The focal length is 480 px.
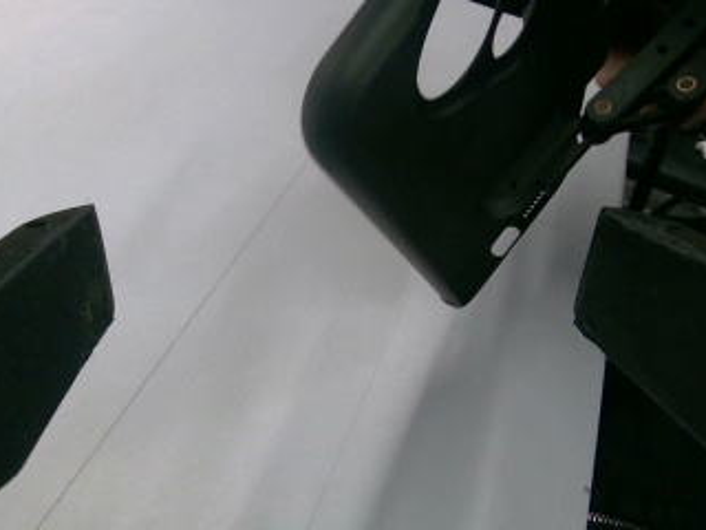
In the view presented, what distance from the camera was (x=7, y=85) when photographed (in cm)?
29.7

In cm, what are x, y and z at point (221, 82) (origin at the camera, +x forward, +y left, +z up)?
(33.8, 9.5, 13.1)

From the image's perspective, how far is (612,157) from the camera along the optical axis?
373 millimetres

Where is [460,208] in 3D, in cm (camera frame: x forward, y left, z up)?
(14.5, -3.1, 1.7)

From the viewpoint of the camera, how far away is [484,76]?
12.4cm

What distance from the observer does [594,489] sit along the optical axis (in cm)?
23.0

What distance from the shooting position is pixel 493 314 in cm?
27.1

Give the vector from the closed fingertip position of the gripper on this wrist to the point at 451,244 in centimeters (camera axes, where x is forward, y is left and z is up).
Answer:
(4.5, -3.5, 0.2)

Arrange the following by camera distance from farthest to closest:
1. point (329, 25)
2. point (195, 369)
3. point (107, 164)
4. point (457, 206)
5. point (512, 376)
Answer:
point (329, 25) → point (107, 164) → point (512, 376) → point (195, 369) → point (457, 206)

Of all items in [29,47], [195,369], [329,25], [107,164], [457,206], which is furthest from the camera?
[329,25]

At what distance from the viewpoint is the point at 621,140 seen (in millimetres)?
388

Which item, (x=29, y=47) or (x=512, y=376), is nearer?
(x=512, y=376)

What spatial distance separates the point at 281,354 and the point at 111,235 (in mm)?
114

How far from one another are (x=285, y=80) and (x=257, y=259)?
16.3cm

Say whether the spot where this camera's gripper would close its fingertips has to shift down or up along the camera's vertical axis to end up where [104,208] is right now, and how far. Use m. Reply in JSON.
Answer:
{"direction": "up", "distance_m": 0.027}

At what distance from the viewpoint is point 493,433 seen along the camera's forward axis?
0.760 feet

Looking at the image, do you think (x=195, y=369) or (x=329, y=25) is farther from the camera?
(x=329, y=25)

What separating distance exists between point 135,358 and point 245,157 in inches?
5.69

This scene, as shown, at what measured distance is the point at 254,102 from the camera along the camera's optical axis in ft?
1.093

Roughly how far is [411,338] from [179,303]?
12.0cm

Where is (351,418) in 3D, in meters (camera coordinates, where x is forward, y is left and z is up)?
(0.221, 0.001, -0.071)

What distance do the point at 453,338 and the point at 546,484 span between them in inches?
3.05

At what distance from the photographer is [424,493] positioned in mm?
209

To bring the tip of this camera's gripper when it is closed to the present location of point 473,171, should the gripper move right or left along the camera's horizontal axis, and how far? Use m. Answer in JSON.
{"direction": "right", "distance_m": 0.038}

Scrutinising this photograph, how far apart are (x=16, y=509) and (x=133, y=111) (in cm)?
23.6

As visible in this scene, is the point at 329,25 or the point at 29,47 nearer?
the point at 29,47

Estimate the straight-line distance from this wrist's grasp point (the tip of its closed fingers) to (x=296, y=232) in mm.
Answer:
171
